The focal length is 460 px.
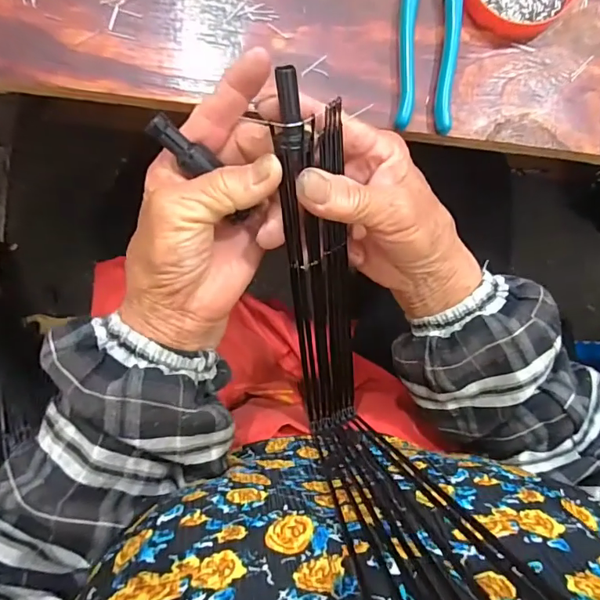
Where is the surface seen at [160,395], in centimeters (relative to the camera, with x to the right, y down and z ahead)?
(-6.9, 4.9, 24.4)

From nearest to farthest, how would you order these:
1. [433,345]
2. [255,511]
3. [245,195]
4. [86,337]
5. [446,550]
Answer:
1. [446,550]
2. [255,511]
3. [245,195]
4. [86,337]
5. [433,345]

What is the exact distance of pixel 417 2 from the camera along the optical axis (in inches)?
11.59

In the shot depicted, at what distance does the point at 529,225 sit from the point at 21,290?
4.035ft

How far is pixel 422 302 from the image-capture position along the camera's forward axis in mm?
290

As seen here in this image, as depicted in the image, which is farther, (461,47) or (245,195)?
(461,47)

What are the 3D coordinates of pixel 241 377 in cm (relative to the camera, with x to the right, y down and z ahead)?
(-5.7, 8.1, 48.8)

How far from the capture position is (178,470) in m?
0.301

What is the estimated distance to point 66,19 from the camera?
304 mm

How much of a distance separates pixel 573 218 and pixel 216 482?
1183 millimetres

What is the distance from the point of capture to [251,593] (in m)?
0.174

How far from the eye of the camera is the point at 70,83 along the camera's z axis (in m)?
0.304

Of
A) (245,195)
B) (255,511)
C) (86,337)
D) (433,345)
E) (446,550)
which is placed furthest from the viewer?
(433,345)

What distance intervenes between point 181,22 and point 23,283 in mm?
974

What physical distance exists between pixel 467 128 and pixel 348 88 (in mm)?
85

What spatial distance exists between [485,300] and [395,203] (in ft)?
0.308

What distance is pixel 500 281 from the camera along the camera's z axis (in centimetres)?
29.7

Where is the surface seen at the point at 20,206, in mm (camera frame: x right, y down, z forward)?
(-616, -210, 1108)

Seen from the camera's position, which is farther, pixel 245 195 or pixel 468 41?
pixel 468 41

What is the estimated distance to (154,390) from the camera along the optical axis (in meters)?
0.244

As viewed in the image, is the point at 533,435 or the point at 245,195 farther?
the point at 533,435

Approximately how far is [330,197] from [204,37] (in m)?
0.154

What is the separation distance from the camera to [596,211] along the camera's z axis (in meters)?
0.962
